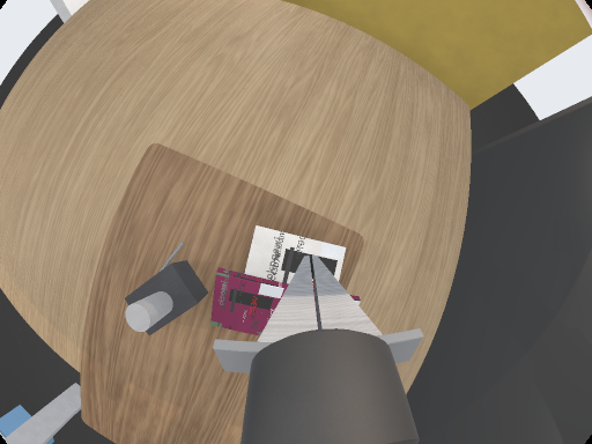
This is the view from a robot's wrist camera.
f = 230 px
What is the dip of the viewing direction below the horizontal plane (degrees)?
78
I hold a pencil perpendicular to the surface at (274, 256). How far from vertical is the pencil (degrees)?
0
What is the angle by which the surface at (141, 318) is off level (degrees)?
1
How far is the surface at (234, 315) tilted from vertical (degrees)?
61
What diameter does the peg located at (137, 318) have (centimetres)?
2.1
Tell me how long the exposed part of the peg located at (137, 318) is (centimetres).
5.0
